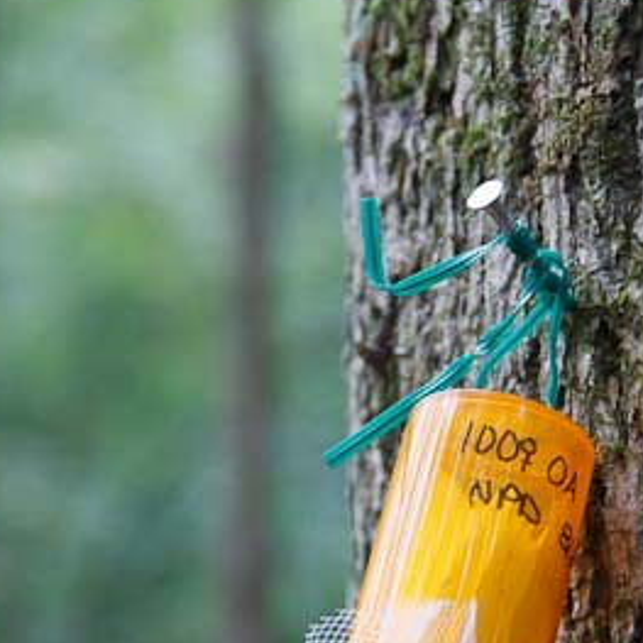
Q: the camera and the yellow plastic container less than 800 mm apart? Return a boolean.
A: true
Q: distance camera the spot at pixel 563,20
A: 521 mm
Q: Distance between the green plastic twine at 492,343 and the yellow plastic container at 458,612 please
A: 72 mm
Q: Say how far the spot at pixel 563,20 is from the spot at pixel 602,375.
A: 76 mm
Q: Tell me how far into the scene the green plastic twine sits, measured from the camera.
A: 516 mm
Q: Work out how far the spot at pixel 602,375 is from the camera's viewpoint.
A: 507 mm
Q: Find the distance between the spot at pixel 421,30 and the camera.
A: 563 mm
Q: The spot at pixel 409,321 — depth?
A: 571 mm
